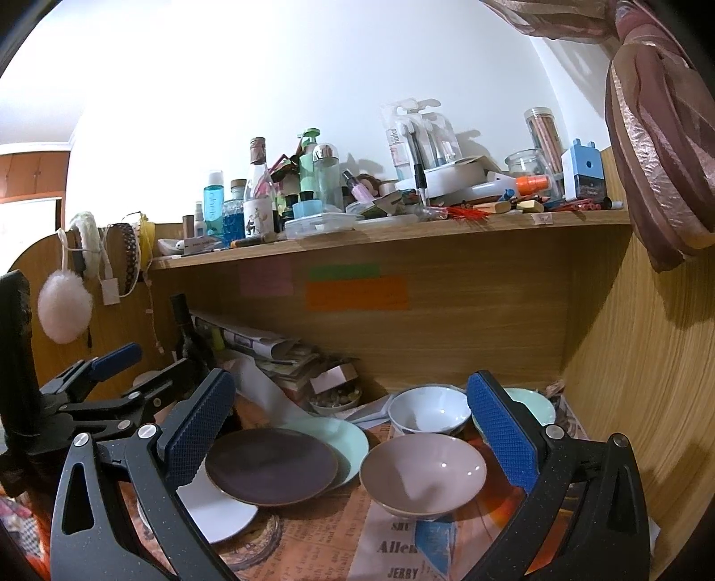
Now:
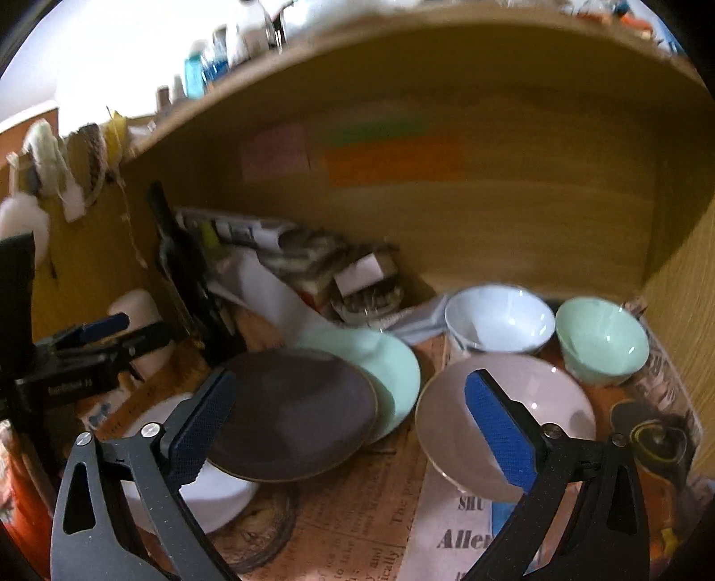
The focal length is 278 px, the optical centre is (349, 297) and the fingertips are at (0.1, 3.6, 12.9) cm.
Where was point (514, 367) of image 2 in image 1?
[433, 441]
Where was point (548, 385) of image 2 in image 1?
[457, 453]
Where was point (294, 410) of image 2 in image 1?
[279, 467]
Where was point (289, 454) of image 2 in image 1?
[275, 489]
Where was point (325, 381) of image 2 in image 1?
[301, 448]
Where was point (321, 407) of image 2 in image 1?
[299, 466]
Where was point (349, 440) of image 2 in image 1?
[317, 484]
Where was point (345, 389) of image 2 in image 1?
[315, 453]
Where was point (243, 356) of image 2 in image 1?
[240, 431]
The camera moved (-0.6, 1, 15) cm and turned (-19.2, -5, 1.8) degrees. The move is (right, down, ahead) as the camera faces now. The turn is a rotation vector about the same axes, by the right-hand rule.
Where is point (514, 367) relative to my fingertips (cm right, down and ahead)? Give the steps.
Match in image 1: (433, 441)
Lens distortion: too large to triangulate
Depth by eye ~ 23.1 cm
Right of the camera ~ 16.1 cm
Down from the camera ~ 6.8 cm
From the fingertips = (right, down, depth) - fingertips = (16.1, 6.8, 23.1) - (0.1, 3.6, 12.9) = (16.0, 3.2, 10.2) cm
If I closed now, would that point be between the fingertips? no
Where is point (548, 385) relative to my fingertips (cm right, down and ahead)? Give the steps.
Match in image 1: (457, 453)
Lens distortion: too large to triangulate
Depth by eye ~ 20.4 cm
Right of the camera ~ 18.8 cm
Down from the camera ~ 8.3 cm
From the fingertips = (right, down, depth) - fingertips = (18.8, 8.3, 20.4) - (0.1, 3.6, 12.9) = (18.7, 4.7, 7.5) cm
If I closed now, would that point be between the fingertips? no
